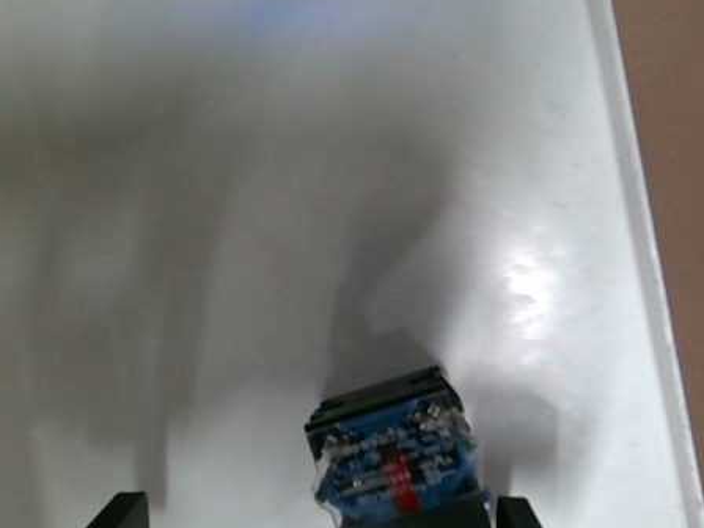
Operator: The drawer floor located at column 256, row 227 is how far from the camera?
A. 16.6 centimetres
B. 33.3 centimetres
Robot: A. 16.6 centimetres
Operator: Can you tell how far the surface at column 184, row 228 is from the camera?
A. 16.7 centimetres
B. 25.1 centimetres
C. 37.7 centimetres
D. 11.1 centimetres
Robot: A. 16.7 centimetres
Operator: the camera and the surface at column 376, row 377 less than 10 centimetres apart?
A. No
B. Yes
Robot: A. No
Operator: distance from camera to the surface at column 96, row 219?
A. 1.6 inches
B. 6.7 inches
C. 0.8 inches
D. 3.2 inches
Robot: B. 6.7 inches
